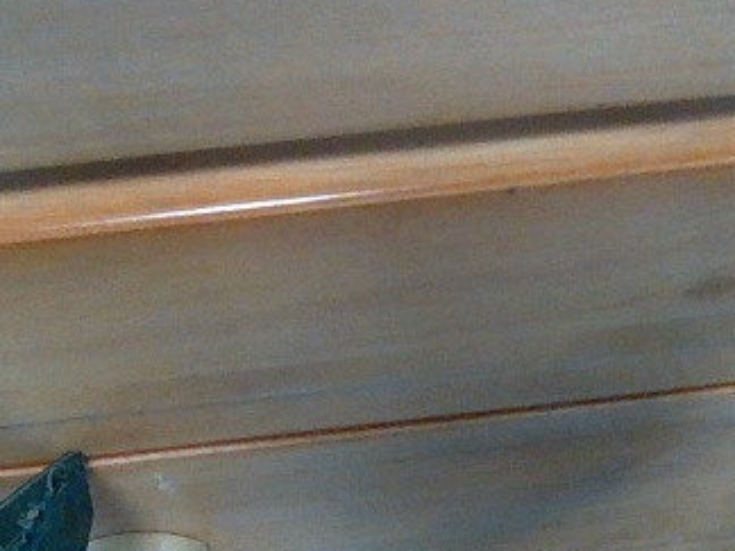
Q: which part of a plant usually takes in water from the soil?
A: the roots
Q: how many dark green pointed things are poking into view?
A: there's just one.
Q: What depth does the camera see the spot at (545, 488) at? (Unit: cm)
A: Around 11.4 centimetres.
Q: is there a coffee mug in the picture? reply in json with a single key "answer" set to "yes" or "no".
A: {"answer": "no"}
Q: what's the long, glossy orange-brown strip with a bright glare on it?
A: it's a rounded strip of wooden trim or edging.
